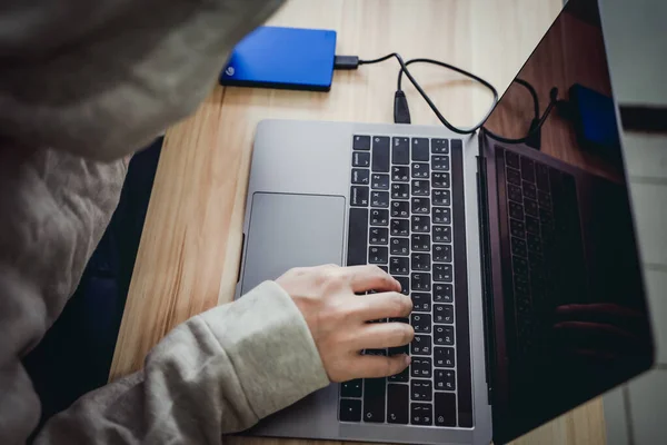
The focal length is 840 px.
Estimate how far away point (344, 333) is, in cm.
73.3
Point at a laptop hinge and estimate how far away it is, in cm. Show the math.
Location: (486, 274)
Endpoints: (481, 149), (490, 403)
Size in the image = √((490 − 481)² + (403 − 149)²) = 254 px
True size ≈ 23.4 cm
Depth = focal length × true size / size in the image = 840 × 23.4 / 254 = 77.4 cm
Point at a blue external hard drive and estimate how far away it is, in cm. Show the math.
Location: (282, 59)
Endpoints: (225, 67), (335, 53)
Size in the image = √((335 − 225)² + (67 − 53)²) = 111 px
True size ≈ 11.6 cm
Depth = focal length × true size / size in the image = 840 × 11.6 / 111 = 87.8 cm
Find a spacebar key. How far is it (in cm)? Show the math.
Location: (357, 236)
Endpoints: (356, 265), (359, 208)
Size in the image = √((359 − 356)² + (265 − 208)²) = 57 px
True size ≈ 5.4 cm
Depth = focal length × true size / size in the image = 840 × 5.4 / 57 = 79.6 cm
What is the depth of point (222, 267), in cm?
79.6
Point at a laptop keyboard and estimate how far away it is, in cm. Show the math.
Location: (424, 270)
Endpoints: (406, 137), (421, 424)
Size in the image = √((421 − 406)² + (424 − 137)²) = 287 px
True size ≈ 27.1 cm
Depth = focal length × true size / size in the image = 840 × 27.1 / 287 = 79.3 cm
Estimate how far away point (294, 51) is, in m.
0.880
